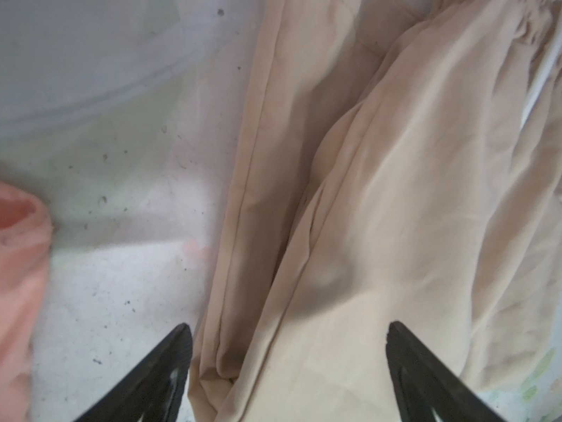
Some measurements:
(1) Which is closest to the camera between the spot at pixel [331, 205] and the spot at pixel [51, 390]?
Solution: spot at pixel [331, 205]
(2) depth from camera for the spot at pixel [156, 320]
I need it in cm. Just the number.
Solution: 13.5
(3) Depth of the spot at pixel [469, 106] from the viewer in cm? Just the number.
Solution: 9.3
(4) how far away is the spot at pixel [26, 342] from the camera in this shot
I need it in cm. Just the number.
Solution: 11.1
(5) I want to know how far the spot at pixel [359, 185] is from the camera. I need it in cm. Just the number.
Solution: 9.0
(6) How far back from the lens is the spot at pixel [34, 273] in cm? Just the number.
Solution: 10.7
